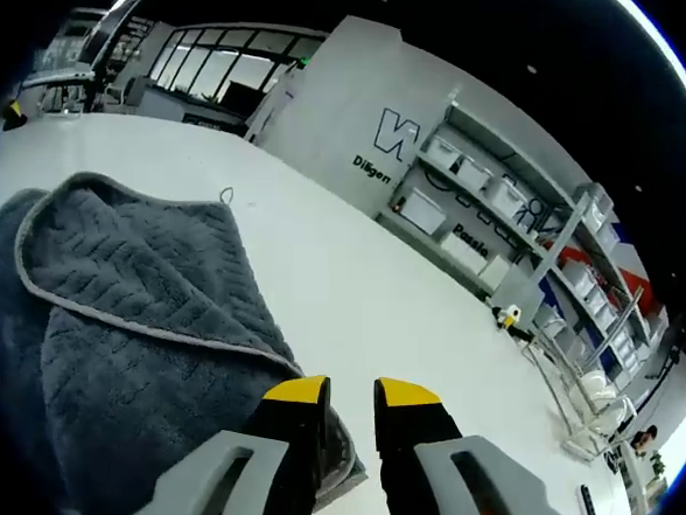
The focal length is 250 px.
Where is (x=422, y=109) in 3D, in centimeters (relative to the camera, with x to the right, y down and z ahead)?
(83.7, -158.5, 219.2)

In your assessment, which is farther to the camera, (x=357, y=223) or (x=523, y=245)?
(x=523, y=245)

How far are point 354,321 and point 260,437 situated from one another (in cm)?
24.8

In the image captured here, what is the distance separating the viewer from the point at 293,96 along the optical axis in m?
2.351

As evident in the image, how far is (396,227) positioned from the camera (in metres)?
2.417

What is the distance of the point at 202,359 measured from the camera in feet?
0.411

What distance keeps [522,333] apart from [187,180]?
105.3 centimetres

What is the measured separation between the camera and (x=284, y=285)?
0.944ft

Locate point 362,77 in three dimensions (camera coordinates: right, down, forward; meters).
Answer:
(0.200, -1.988, 2.198)

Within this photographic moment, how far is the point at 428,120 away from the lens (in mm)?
2214

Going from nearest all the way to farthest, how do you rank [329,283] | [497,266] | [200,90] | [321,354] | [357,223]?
1. [321,354]
2. [329,283]
3. [357,223]
4. [497,266]
5. [200,90]

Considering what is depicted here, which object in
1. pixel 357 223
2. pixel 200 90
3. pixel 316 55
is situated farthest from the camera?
pixel 200 90

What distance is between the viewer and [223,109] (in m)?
2.114

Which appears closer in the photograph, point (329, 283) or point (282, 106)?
point (329, 283)

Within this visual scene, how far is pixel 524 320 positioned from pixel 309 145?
8.858 ft

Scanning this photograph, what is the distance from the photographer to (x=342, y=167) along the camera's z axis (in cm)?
257.1

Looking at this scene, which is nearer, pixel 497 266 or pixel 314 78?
pixel 497 266

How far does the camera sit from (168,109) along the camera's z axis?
5.110ft

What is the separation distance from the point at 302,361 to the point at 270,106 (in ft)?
8.931

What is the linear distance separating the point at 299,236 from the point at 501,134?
6.568ft

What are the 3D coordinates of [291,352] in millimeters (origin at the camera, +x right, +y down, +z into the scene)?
(-41, 75, 184)

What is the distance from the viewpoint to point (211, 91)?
133.04 inches

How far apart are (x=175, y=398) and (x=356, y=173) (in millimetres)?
2658
